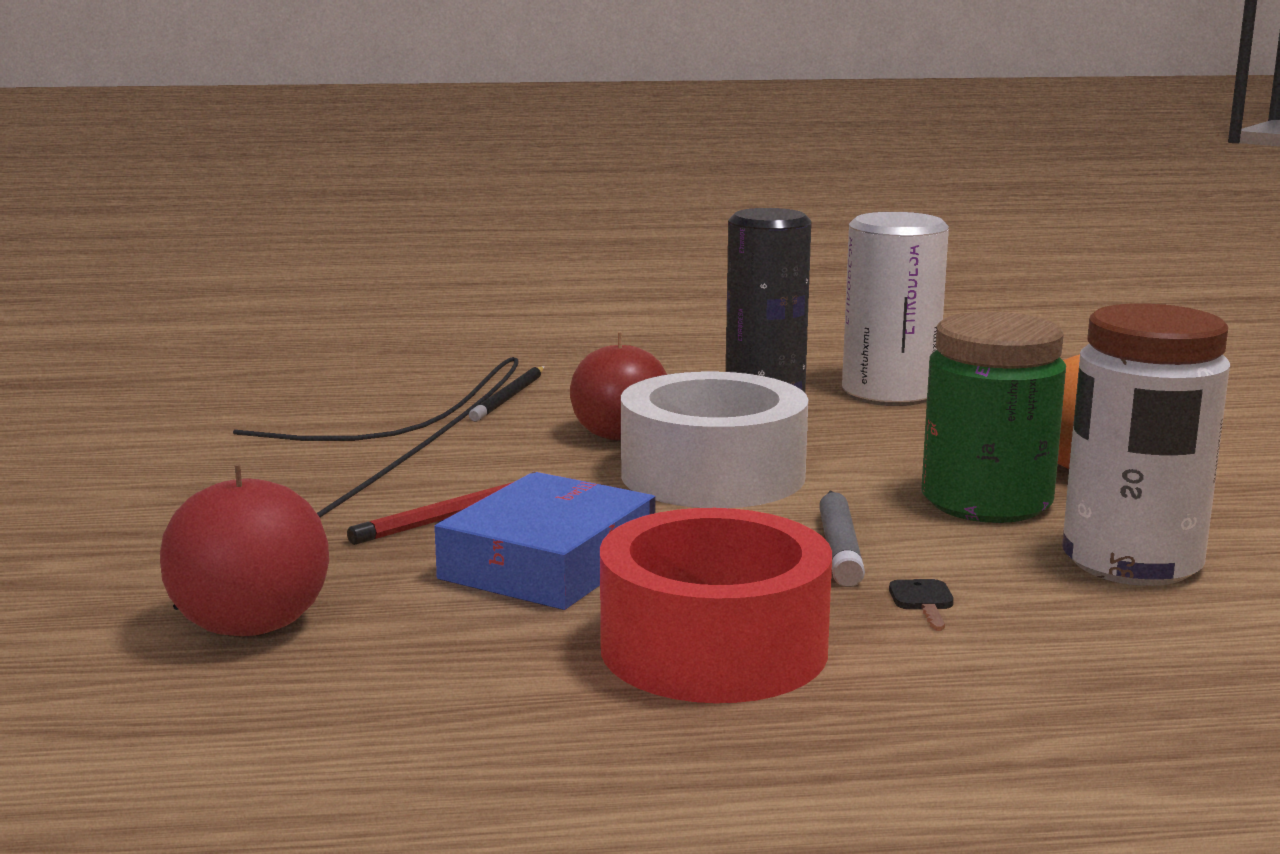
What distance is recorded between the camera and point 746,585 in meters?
0.635

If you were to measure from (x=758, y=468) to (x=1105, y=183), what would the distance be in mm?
1241

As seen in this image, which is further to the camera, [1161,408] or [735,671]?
[1161,408]

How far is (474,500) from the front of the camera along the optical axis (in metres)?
0.842

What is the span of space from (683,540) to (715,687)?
3.64 inches

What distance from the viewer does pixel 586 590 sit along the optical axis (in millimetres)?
739

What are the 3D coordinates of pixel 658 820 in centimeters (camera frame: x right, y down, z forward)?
(0.7, 14.3, 55.5)

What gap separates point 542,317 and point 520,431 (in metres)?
0.300

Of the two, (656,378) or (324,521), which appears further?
(656,378)

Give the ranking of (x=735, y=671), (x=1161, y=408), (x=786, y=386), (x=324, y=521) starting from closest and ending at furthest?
(x=735, y=671) → (x=1161, y=408) → (x=324, y=521) → (x=786, y=386)

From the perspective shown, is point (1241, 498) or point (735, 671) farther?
point (1241, 498)

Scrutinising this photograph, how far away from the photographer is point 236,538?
2.174ft

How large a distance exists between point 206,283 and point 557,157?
841 mm

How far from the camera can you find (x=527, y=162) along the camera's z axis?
82.47 inches

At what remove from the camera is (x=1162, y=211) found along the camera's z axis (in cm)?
173.7

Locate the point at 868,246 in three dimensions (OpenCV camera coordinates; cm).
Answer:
(15.0, -11.9, 100.4)

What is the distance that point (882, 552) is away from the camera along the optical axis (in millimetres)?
792

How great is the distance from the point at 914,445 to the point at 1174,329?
256 millimetres

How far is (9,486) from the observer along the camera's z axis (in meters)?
0.885

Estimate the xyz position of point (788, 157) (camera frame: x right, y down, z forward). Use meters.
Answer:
(0.208, -0.378, 2.140)

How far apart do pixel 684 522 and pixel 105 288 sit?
2.775 feet

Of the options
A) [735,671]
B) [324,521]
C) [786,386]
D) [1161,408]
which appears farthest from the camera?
[786,386]

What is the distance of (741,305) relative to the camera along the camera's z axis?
0.974m
